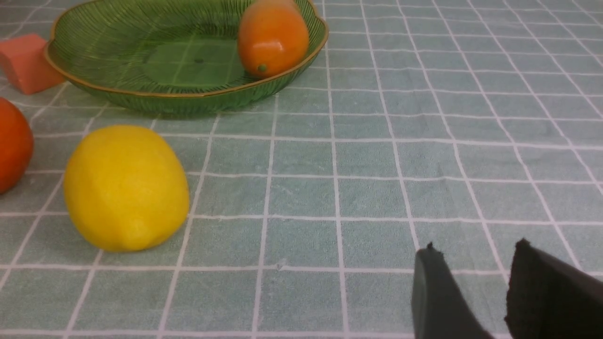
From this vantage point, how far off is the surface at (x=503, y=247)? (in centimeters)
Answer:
27 cm, roughly.
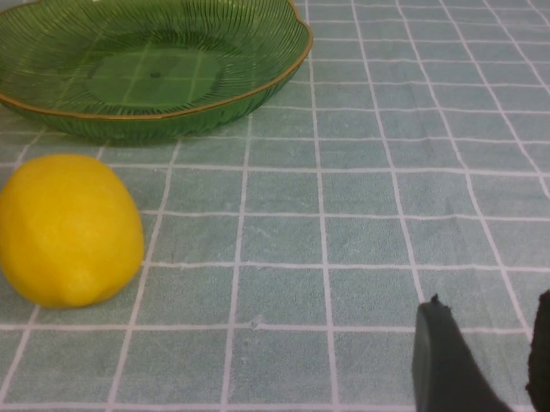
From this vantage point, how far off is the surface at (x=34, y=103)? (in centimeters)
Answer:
39 cm, roughly.
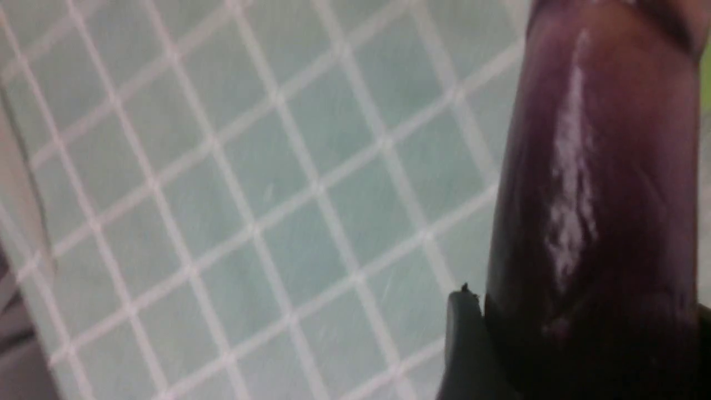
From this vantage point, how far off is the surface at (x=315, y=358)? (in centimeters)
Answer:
28 cm, roughly.
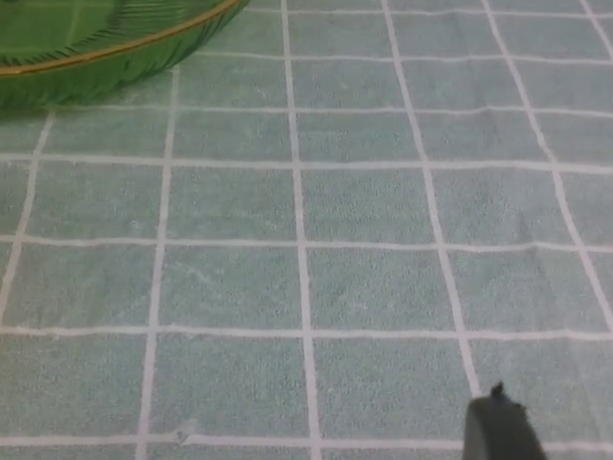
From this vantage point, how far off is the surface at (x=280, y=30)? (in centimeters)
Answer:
42 cm, roughly.
